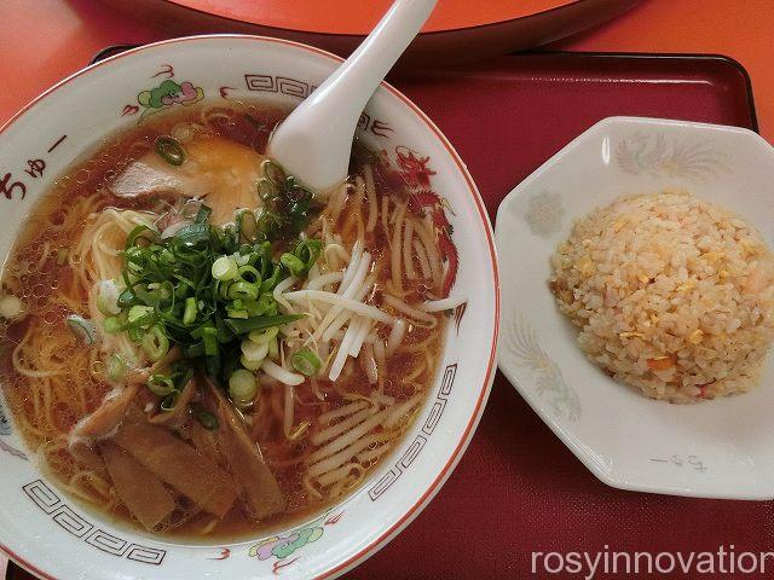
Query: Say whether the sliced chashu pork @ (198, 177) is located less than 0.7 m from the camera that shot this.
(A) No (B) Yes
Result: (B)
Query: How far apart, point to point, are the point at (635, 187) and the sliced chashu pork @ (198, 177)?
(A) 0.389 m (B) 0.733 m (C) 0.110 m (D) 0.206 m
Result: (D)
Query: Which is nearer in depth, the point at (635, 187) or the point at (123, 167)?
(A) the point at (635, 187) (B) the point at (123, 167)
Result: (B)
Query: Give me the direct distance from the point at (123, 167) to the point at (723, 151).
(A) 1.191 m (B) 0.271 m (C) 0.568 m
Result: (B)
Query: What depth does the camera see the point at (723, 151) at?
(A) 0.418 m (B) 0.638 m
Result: (A)
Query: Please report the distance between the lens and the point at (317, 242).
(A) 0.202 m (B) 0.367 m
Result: (B)
